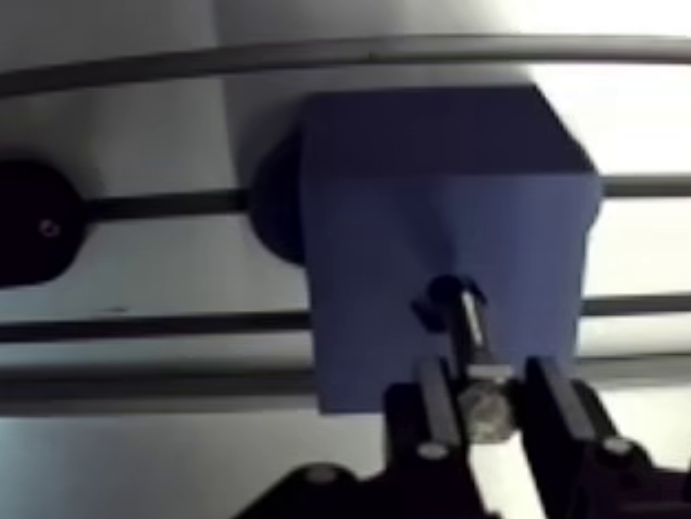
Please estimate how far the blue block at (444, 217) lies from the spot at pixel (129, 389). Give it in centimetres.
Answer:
16.9
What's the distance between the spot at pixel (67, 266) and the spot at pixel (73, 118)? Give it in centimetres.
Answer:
5.3
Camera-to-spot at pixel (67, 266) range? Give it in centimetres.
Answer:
28.8
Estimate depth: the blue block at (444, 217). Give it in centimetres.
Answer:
21.4
